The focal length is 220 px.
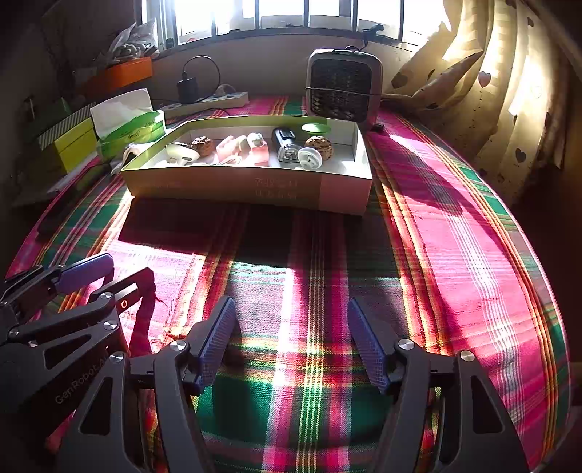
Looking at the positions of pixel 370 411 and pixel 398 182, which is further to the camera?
pixel 398 182

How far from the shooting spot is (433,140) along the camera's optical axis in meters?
0.328

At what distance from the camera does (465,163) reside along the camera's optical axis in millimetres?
269

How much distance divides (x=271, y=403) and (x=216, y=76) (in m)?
0.751

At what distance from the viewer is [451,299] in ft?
0.395

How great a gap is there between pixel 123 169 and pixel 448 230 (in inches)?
12.70

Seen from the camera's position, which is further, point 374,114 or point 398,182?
point 374,114

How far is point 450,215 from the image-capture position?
17.8 cm

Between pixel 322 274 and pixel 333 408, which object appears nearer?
pixel 333 408

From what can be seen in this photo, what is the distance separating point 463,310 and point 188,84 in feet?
2.088

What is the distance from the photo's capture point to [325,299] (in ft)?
0.417

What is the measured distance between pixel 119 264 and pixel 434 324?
0.763 feet

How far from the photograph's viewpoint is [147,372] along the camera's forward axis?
0.193 feet

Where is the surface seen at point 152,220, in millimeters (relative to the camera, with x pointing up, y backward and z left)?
(22, -178, 125)

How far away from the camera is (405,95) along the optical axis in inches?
15.63

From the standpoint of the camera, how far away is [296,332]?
11.4 cm

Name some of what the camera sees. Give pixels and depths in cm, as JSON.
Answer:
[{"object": "plaid cloth", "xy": [455, 255], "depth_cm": 14.6}, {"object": "heater", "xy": [342, 87], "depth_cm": 26.3}]

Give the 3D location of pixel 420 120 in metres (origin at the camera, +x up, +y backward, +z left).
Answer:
(0.307, -0.425, -0.327)
